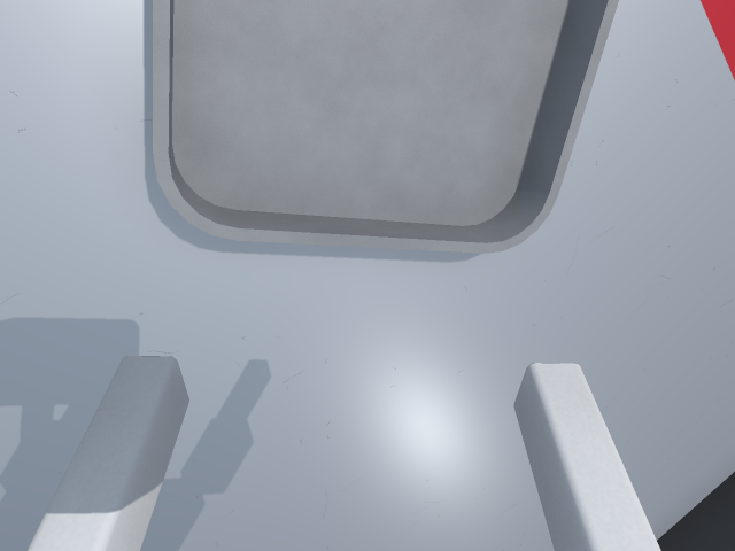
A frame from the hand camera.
Q: Give an estimate of the distance between the tray at (371, 117) and the spot at pixel (548, 191).
A: 12.4 centimeters.
Q: What depth does the camera see the tray at (371, 117) at?
A: 30.7 centimeters.
Q: Checking: how far is the spot at pixel (636, 440) from the spot at pixel (695, 169)?
A: 29.1 centimeters.
Q: If I drew a straight line from the spot at pixel (102, 142) to the spot at pixel (579, 76), how long would it be?
A: 27.8 centimeters.
Q: Please identify which of the spot at pixel (87, 110) and the spot at pixel (636, 440) is nearest the camera.
A: The spot at pixel (87, 110).
Q: I want to know how far the spot at pixel (187, 496) is from the spot at pixel (87, 110).
A: 28.8 centimeters.
Q: Depth ordering question: the spot at pixel (548, 191) in front of the spot at pixel (187, 496) relative to the camera?
A: Yes.
